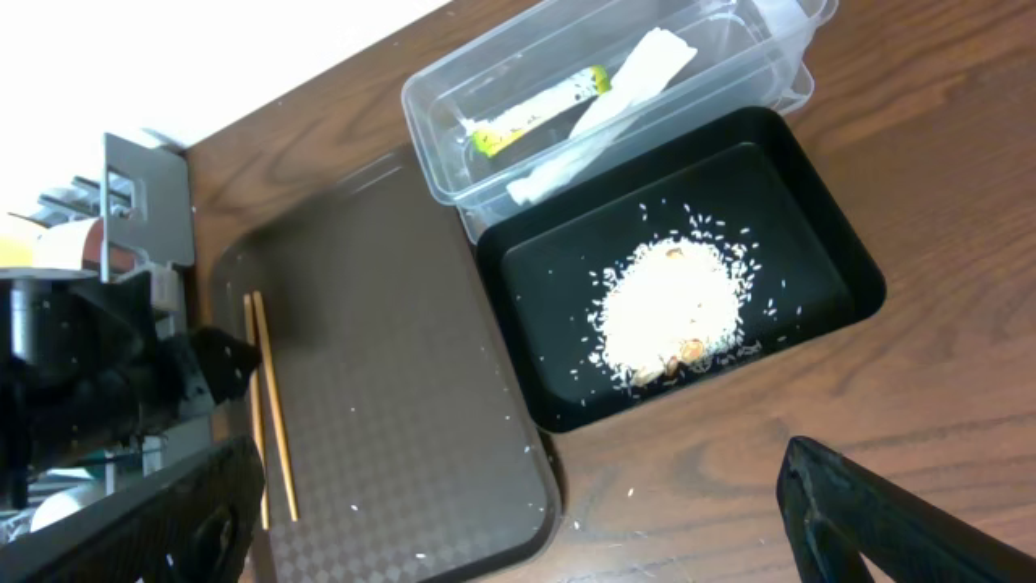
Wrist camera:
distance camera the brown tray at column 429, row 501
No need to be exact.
46 cm
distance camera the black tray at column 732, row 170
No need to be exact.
44 cm
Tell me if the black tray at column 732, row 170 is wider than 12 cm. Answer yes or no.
yes
